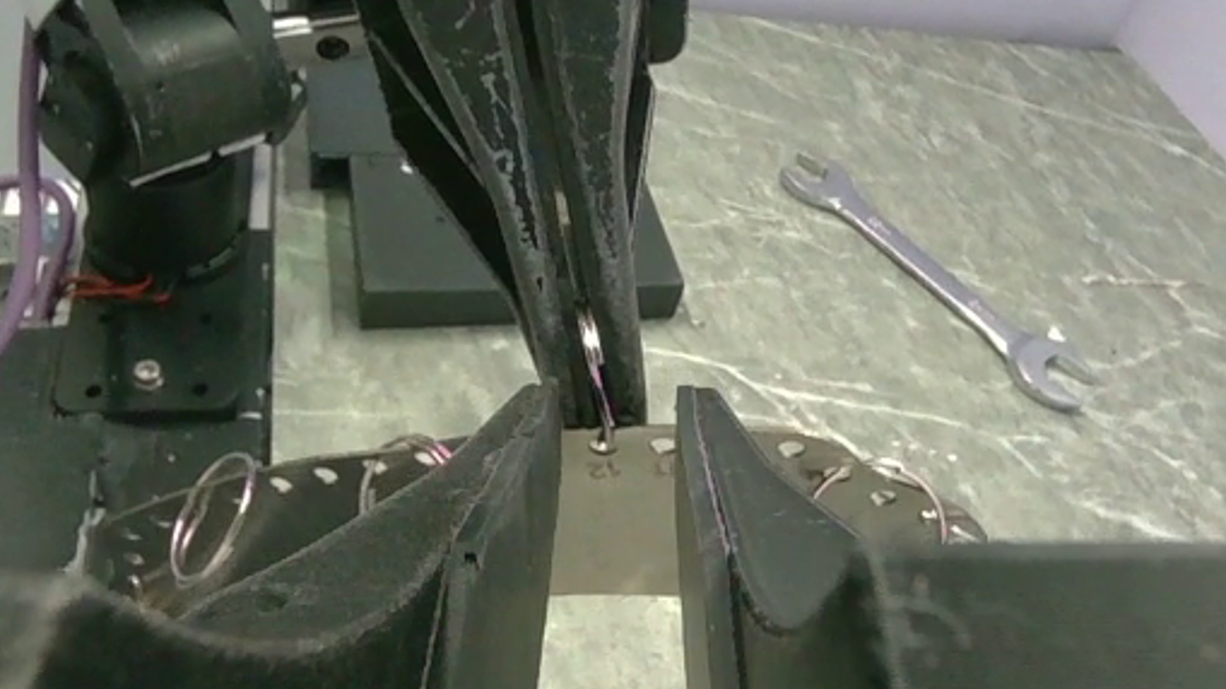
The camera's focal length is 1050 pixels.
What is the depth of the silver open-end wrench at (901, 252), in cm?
63.3
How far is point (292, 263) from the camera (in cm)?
51.2
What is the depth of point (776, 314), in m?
0.57
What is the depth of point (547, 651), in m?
0.40
